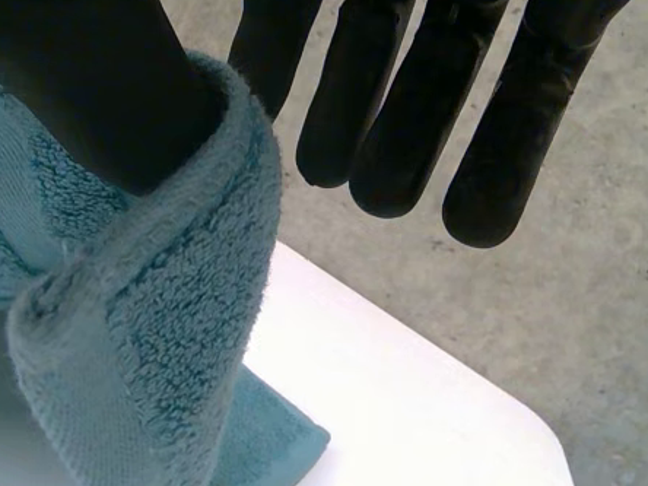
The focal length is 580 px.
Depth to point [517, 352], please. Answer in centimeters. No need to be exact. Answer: Approximately 70 centimeters.
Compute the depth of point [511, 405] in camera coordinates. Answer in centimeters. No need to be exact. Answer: Approximately 69 centimeters.
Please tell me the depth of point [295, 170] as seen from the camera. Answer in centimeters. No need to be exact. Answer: Approximately 71 centimeters.
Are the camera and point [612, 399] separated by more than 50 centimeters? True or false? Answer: True.
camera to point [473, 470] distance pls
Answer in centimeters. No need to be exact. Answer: Approximately 50 centimeters.
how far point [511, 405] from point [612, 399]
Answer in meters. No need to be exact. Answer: Approximately 0.12 meters.
